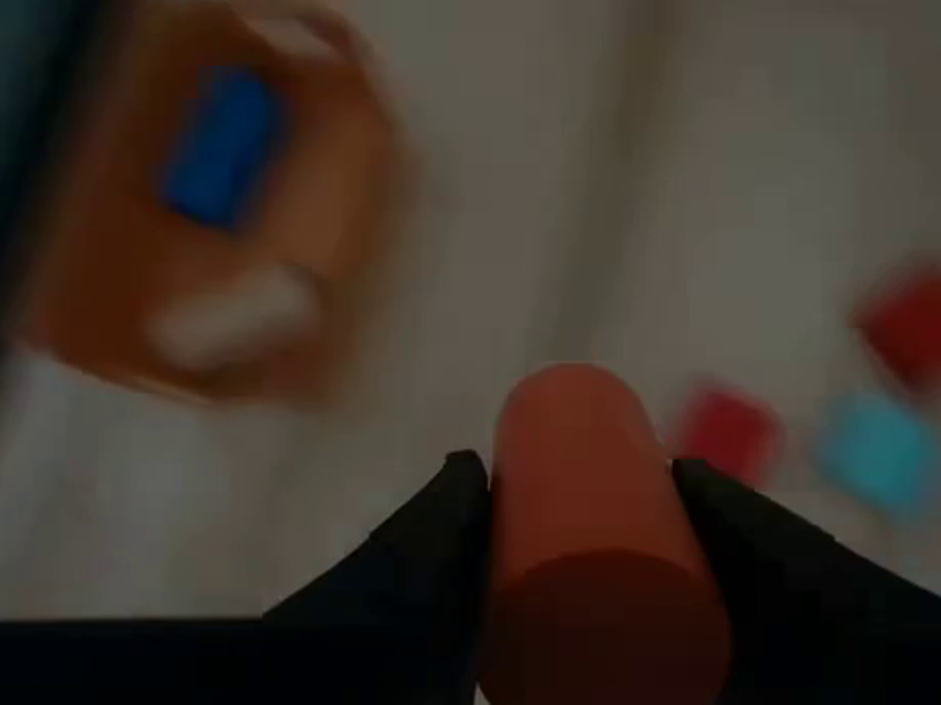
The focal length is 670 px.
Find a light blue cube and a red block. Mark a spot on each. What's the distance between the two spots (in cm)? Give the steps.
Light blue cube: pixel (882, 447), depth ≈ 22.8 cm
Red block: pixel (923, 326), depth ≈ 23.2 cm
Difference across the image ≈ 4.5 cm
Depth difference = 23.2 − 22.8 = 0.4 cm
Total distance = √(difference across the image² + depth difference²) = √(4.5² + 0.4²) = 4.5 cm
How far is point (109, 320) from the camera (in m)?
0.264
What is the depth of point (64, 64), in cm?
31.3
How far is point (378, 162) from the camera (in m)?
0.256
